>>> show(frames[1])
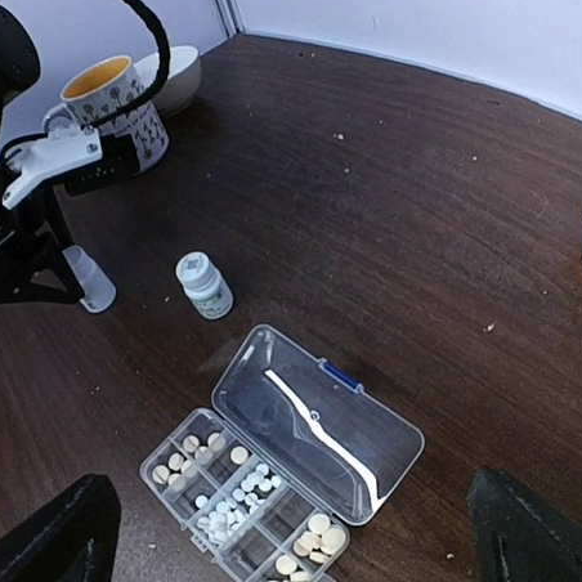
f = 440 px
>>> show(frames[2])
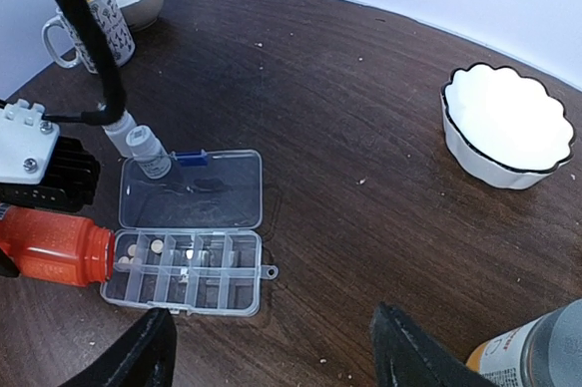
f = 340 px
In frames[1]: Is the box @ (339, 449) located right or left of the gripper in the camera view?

right

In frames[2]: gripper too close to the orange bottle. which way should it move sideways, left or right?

right

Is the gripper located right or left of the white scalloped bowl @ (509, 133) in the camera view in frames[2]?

left

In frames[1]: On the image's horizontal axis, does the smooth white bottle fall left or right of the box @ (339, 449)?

left

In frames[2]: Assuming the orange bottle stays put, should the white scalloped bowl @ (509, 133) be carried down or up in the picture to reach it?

down

